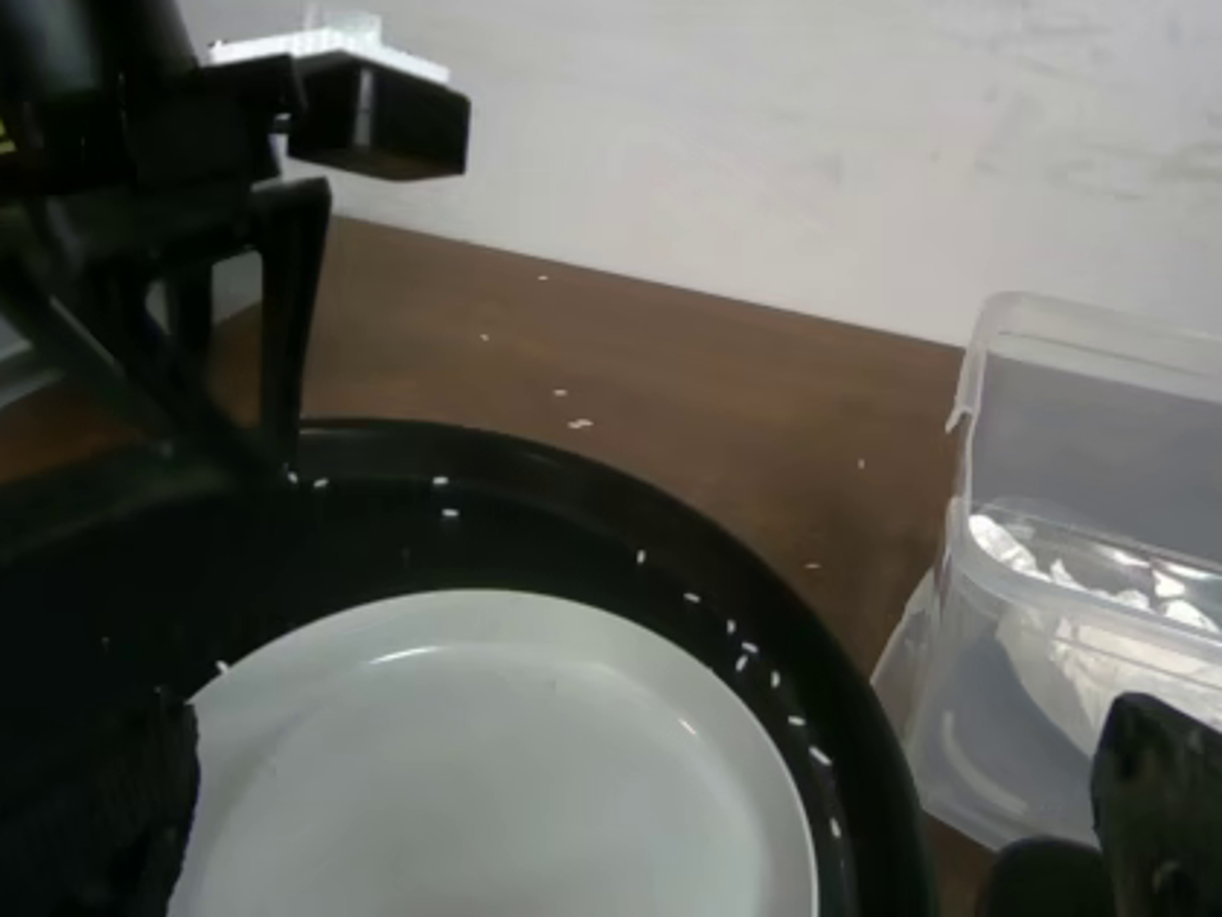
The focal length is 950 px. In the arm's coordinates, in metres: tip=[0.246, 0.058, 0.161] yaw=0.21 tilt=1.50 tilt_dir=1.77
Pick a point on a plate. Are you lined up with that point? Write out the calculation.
Plate: pixel (484, 758)
Where the gripper would land if lowered straight down: below the image
Offset right in the image ≈ -0.032 m
Offset up in the image ≈ 0.132 m
Image right, in the arm's axes = (cos(yaw), sin(yaw)) = (cos(0.21), sin(0.21)) = (0.978, 0.208)
Image up, in the arm's axes = (-sin(yaw), cos(yaw)) = (-0.208, 0.978)
Move = offset right × image right + offset up × image up = -0.032 × (0.978, 0.208) + 0.132 × (-0.208, 0.978) = (-0.059, 0.122) m
Target = tip + move = (0.246, 0.058) + (-0.059, 0.122) = (0.187, 0.180) m
Length of the move = √((-0.059)² + 0.122²) = 0.136 m
Lined up (within 0.02 m)? 0.136 ≥ 0.02, so no
